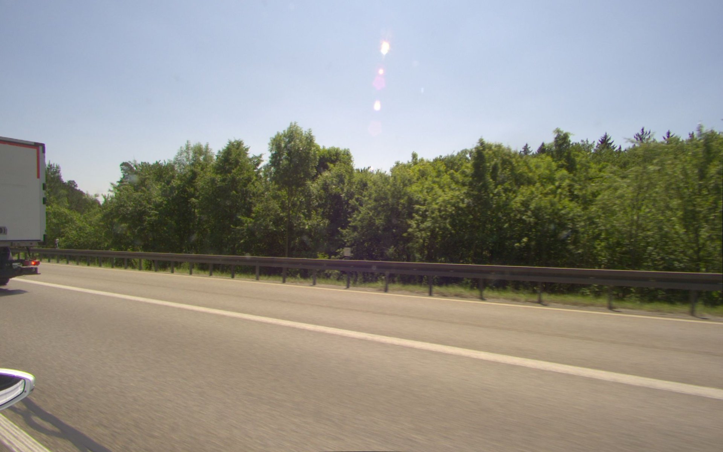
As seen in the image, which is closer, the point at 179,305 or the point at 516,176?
the point at 179,305

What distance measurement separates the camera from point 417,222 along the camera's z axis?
53.3ft

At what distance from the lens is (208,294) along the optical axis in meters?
9.45

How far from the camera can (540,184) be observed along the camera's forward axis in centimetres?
1499

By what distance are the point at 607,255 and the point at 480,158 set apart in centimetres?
717

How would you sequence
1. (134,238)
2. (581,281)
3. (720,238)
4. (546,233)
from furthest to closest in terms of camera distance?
(134,238), (546,233), (720,238), (581,281)

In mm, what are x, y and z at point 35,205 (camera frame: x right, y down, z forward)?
(-8727, -700, 9896)

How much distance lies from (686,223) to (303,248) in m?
17.3

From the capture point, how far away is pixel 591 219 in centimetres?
1432

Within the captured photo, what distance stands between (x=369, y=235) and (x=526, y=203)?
22.9ft

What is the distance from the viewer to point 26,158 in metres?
9.73

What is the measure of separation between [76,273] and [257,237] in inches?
375

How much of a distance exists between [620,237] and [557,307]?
8.54 metres

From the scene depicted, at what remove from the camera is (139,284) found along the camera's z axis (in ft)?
37.3

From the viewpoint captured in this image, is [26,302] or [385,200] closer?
[26,302]

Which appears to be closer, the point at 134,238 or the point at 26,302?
the point at 26,302

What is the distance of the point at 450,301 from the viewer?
840cm

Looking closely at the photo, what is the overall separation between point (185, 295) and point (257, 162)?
18448 mm

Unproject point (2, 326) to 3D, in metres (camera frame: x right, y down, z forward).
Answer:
(-5.96, 1.49, 6.14)

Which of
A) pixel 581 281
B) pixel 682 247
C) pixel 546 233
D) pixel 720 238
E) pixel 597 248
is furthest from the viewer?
pixel 597 248

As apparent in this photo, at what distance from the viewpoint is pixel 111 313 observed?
7.09 metres

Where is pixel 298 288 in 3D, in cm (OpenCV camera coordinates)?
(-182, 151, 1050)

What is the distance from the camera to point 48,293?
9.54 metres
